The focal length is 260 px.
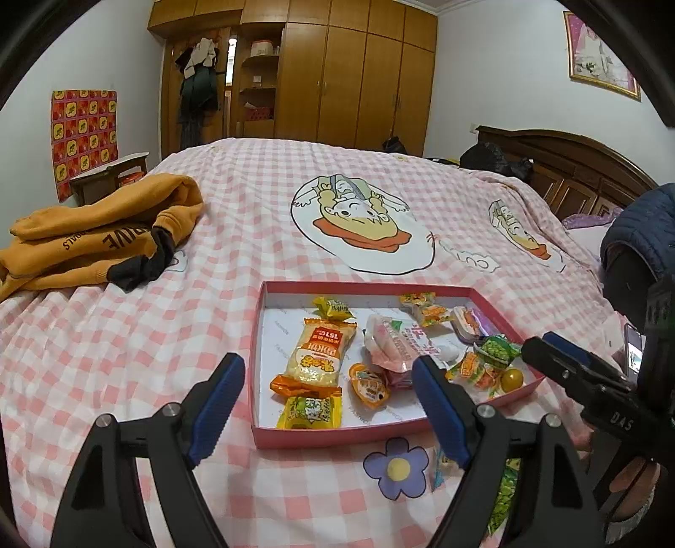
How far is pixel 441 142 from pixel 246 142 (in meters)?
2.340

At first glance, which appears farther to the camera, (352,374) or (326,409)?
(352,374)

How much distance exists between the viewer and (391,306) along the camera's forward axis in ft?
1.011

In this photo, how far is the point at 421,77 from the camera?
6.466 ft

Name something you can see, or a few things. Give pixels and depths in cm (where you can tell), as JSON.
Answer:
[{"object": "wardrobe", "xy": [328, 76], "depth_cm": 190.4}, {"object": "wooden headboard", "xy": [561, 169]}, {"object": "long yellow-orange packet", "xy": [317, 355], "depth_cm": 19.9}, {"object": "shallow pink tray", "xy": [328, 433], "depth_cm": 13.8}, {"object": "folded orange sweatshirt", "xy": [92, 236]}]

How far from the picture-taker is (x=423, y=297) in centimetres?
29.9

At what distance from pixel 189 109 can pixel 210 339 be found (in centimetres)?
302.0

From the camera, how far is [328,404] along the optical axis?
0.534ft

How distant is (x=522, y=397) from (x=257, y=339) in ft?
0.884

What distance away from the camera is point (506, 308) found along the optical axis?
0.968ft

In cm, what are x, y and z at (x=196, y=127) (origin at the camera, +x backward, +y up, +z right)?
(-222.0, 179.7, -146.1)

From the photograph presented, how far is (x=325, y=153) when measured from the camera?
65.6 centimetres

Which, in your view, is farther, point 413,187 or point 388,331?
point 413,187

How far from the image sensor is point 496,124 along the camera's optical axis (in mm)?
1417

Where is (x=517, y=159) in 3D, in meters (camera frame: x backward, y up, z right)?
(-1.255, 0.893, 1.323)

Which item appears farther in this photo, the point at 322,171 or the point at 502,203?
the point at 502,203

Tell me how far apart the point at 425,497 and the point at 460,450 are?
0.397ft

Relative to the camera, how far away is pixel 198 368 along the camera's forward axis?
0.177 m
